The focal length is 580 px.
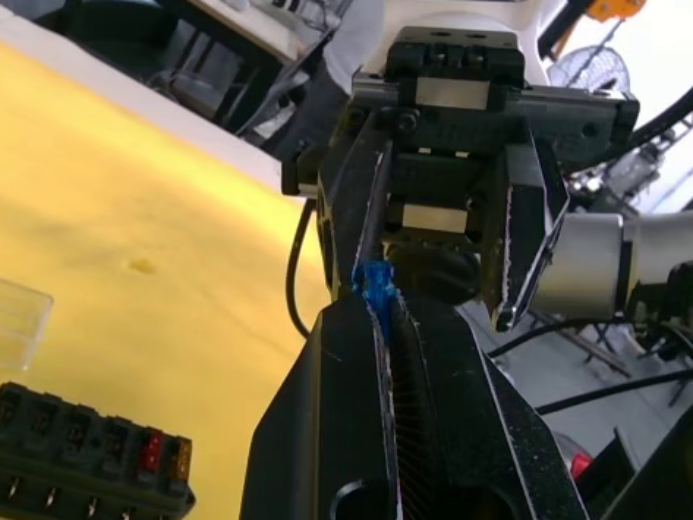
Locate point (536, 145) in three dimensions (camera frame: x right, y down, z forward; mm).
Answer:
(49, -30, 152)

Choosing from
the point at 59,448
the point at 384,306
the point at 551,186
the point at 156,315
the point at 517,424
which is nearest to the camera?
the point at 517,424

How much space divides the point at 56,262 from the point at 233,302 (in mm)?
123

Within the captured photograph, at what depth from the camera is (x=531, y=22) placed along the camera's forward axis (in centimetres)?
17.0

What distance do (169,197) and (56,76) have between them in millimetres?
198

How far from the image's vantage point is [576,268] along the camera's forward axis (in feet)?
1.190

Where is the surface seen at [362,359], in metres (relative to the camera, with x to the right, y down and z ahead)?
(0.002, 0.012, 0.071)

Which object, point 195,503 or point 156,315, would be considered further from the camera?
point 156,315

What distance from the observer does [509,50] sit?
0.537 feet

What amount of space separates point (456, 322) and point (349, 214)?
54 mm

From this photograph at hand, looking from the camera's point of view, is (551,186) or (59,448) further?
(59,448)

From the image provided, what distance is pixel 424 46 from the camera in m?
0.165

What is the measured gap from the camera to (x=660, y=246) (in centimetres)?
34.0

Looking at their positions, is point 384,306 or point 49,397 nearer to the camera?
point 384,306

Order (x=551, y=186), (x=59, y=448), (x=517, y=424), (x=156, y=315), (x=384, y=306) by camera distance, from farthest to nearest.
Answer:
(x=156, y=315), (x=59, y=448), (x=551, y=186), (x=384, y=306), (x=517, y=424)

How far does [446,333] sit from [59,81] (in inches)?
23.22

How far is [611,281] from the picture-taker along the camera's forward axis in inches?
14.00

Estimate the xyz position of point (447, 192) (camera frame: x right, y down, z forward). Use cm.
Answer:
(2.9, -1.9, 16.7)

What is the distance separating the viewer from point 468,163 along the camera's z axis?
0.164 m

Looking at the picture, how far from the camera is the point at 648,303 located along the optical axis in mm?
346

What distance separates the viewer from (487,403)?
2.64 inches

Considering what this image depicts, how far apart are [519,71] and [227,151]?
54.0 cm
